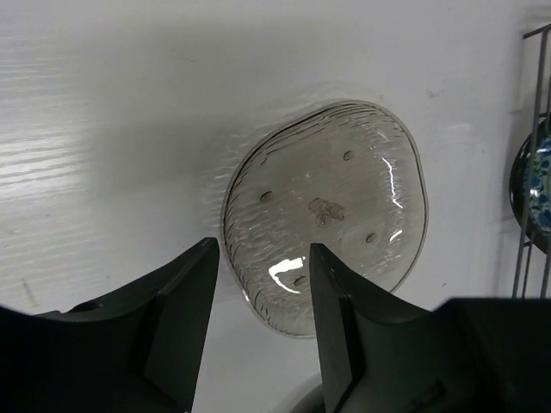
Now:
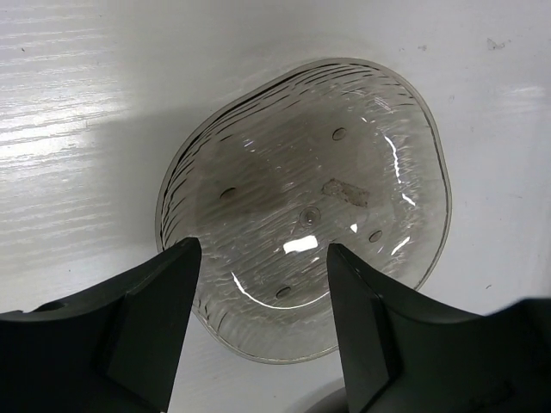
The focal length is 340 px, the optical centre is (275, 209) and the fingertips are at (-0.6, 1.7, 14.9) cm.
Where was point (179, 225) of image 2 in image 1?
[232, 217]
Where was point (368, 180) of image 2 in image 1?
[367, 192]
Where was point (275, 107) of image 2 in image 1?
[307, 132]
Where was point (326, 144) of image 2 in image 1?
[339, 163]
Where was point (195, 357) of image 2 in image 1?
[238, 328]
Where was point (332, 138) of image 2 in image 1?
[343, 158]
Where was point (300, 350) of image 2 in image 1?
[310, 328]
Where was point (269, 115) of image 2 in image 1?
[302, 138]
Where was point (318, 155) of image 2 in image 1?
[333, 171]
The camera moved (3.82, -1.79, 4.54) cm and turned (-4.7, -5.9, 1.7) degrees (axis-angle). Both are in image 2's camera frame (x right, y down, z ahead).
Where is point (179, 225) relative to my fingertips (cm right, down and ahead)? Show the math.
In image 1: (232, 217)
Lens distortion: small
Without the rotation = (232, 217) rotated by (4.7, 5.9, -1.7) degrees = (267, 190)
Shift in x = 267 − 179 = 88 px
Pixels from centre = 267 − 275 = -8 px
Depth = (focal length × move right − pixels from centre × move ahead) / shift = (340 × 3.82 − (-8) × 4.54) / 88 = (1298.8 − (-36.32)) / 88 = 1335.12 / 88 = 15.2 cm
Right of the camera = (x − centre x) × depth / focal length = (179 − 275) × 15.2 / 340 = -4.3 cm
Down from the camera = (y − centre y) × depth / focal length = (225 − 209) × 15.2 / 340 = 0.7 cm
From the fingertips = (right, down, depth) − fingertips = (-4.3, 0.7, 15.2) − (-0.6, 1.7, 14.9) = (-3.7, -1.0, 0.3) cm
Between the fingers? maybe
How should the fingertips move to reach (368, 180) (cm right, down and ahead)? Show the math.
In image 1: (367, 192)
Lens distortion: small
Without the rotation = (367, 192) rotated by (4.7, 5.9, -1.7) degrees = (406, 159)
Shift in x = 406 − 368 = 38 px
Pixels from centre = 406 − 275 = 131 px
Depth = (focal length × move right − pixels from centre × move ahead) / shift = (340 × 3.82 − 131 × 4.54) / 38 = (1298.8 − 594.74) / 38 = 704.06 / 38 = 18.5 cm
Right of the camera = (x − centre x) × depth / focal length = (368 − 275) × 18.5 / 340 = 5.1 cm
Down from the camera = (y − centre y) × depth / focal length = (180 − 209) × 18.5 / 340 = -1.6 cm
From the fingertips = (right, down, depth) − fingertips = (5.1, -1.6, 18.5) − (-0.6, 1.7, 14.9) = (5.7, -3.3, 3.6) cm
Between the fingers? no
